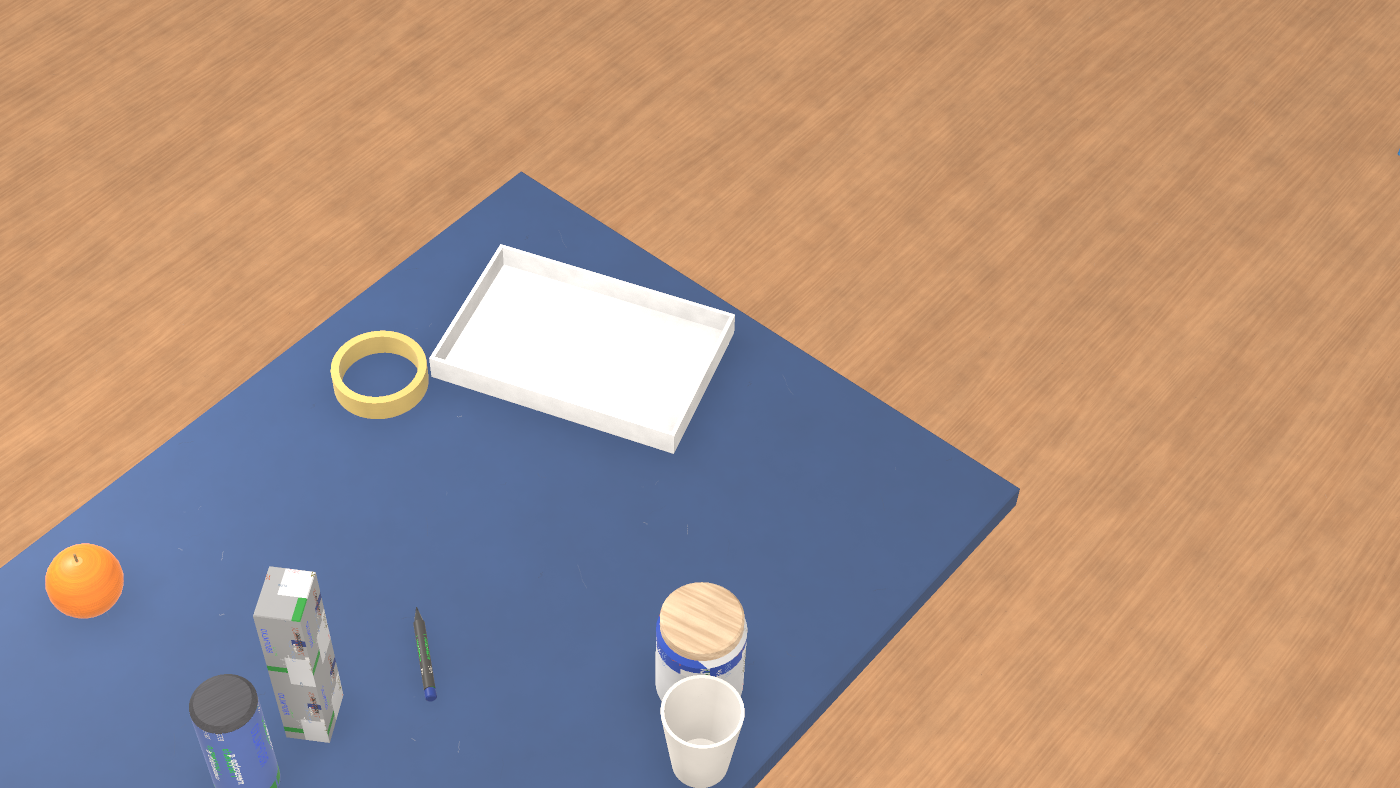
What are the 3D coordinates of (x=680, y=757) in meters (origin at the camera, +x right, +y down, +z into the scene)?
(-0.016, 0.295, 1.597)

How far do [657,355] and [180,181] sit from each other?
4.752 feet

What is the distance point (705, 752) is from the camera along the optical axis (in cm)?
157.5

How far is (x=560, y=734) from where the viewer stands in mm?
1669

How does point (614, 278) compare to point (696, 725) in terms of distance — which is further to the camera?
point (614, 278)

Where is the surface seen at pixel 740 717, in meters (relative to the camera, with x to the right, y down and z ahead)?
(0.033, 0.261, 1.586)

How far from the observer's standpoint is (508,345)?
193.9 centimetres

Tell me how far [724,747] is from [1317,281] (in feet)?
5.877

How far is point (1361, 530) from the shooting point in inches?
107.77

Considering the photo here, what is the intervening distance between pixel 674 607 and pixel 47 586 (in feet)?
1.800

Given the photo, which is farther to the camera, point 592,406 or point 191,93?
point 191,93

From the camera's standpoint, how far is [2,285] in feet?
9.739

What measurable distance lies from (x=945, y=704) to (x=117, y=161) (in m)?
1.586

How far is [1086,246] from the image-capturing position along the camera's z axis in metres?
3.074

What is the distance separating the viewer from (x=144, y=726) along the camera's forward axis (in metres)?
1.664

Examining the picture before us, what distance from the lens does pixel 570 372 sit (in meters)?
1.919
